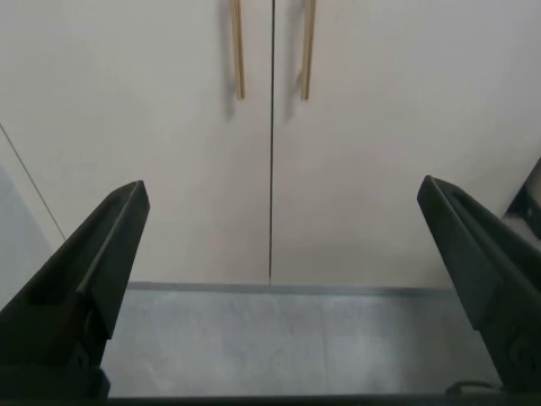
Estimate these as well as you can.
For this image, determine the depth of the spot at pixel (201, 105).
Approximately 48.8 centimetres.
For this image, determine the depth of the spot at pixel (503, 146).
Approximately 54.4 centimetres.
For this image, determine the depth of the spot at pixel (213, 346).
Approximately 76.8 centimetres.
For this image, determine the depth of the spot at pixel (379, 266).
Approximately 73.9 centimetres.
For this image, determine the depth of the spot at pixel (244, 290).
Approximately 85.6 centimetres.
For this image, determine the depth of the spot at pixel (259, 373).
Approximately 73.6 centimetres.
